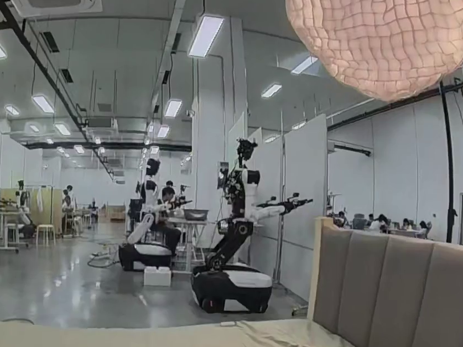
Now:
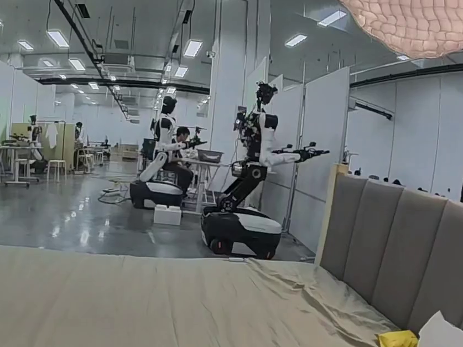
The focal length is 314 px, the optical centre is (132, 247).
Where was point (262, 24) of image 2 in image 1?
[238, 78]
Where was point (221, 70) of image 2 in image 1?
[202, 127]
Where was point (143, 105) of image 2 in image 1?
[128, 166]
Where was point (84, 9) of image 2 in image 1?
[68, 73]
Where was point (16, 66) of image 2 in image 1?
[3, 131]
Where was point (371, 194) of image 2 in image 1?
[358, 246]
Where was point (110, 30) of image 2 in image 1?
[93, 93]
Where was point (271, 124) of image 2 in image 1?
[254, 180]
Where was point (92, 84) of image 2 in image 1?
[78, 148]
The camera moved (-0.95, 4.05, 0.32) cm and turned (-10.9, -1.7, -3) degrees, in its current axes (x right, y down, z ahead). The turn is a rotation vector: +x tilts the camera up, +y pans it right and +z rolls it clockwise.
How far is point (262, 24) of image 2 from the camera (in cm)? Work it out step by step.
Match in image 1: (238, 78)
Lens distortion: too large to triangulate
Depth: about 467.2 cm
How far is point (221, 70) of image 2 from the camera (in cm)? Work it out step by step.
Match in image 1: (202, 127)
Lens distortion: too large to triangulate
Depth: about 508.1 cm
